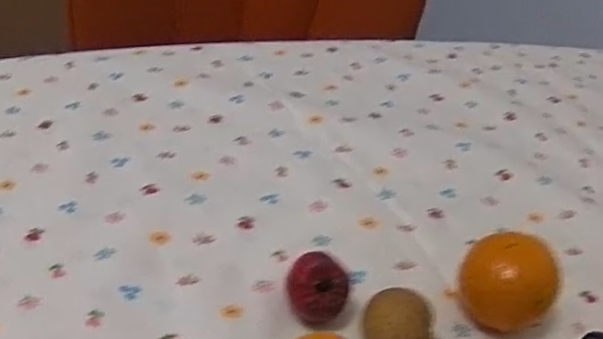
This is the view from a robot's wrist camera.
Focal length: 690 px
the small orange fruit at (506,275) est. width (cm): 4.0
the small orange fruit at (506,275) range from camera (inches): 9.7
